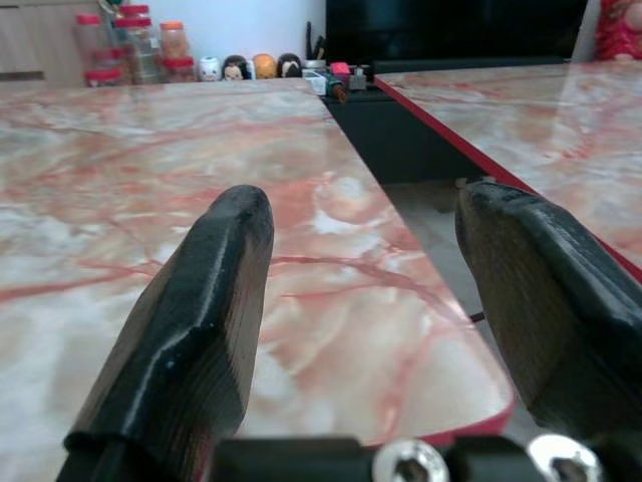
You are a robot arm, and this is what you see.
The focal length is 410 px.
Identify the one closer to the camera: the point at x=617, y=161 or the point at x=353, y=248.
A) the point at x=353, y=248 B) the point at x=617, y=161
A)

Identify the one closer to the camera: the point at x=529, y=394 or the point at x=446, y=74.
A) the point at x=529, y=394 B) the point at x=446, y=74
A)

Identify the one closer to the camera: the point at x=99, y=133 or the point at x=34, y=336.
A) the point at x=34, y=336 B) the point at x=99, y=133
A)

Based on this photo, what's the distance between the point at x=446, y=74 and the point at x=121, y=244?
A) 151.7 cm B) 81.6 cm C) 43.9 cm D) 23.6 cm
B)

I want to know how far the point at x=121, y=244 is from the camera.
A) 47.1 cm B) 31.4 cm C) 14.0 cm D) 20.9 cm
B)

Q: distance between the point at x=99, y=133 and the point at x=353, y=248?
A) 22.9 cm B) 47.1 cm C) 11.2 cm
B)

Give the 3D distance separating the point at x=617, y=161 and the point at x=529, y=394.
A) 70.7 cm B) 47.3 cm C) 31.7 cm D) 105.6 cm
B)

